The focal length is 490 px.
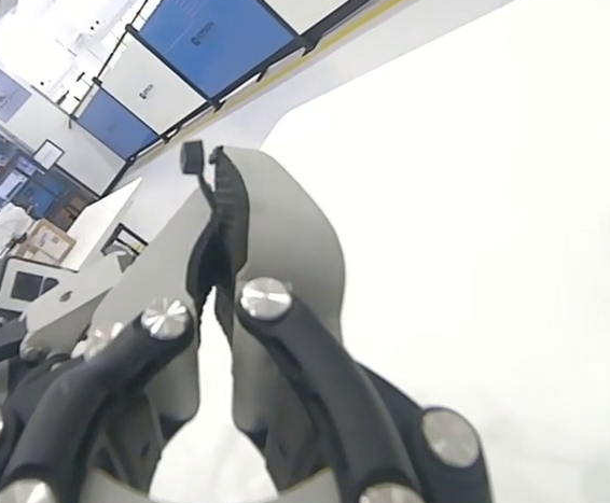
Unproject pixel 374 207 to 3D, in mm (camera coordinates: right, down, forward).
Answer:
(54, -41, 407)

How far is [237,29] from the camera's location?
3.12m

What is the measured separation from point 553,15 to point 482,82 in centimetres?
7.3

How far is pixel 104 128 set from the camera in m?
4.32

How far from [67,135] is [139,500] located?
14.455 feet

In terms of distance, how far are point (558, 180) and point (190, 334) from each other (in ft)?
0.90

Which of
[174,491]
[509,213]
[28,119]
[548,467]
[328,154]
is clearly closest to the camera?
[548,467]

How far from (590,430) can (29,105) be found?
14.046 feet

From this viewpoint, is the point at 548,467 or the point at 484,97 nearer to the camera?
the point at 548,467

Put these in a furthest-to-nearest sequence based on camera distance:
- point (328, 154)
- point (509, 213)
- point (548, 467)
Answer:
point (328, 154) → point (509, 213) → point (548, 467)

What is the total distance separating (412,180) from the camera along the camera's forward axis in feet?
1.29

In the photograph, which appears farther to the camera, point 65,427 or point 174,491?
point 174,491

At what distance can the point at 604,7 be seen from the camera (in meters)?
0.35

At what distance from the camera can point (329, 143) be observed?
20.99 inches

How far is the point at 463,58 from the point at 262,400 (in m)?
0.43

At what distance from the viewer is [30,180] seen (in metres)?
3.24

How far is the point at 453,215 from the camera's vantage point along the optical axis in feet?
1.11

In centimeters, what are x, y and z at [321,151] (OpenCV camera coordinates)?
(1.5, -11.7, 53.9)

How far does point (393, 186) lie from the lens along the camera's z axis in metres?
0.41

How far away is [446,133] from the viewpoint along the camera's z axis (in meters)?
0.40

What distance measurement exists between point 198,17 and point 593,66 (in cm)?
336.1

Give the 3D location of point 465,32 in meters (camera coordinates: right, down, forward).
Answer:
(0.155, -0.219, 0.466)
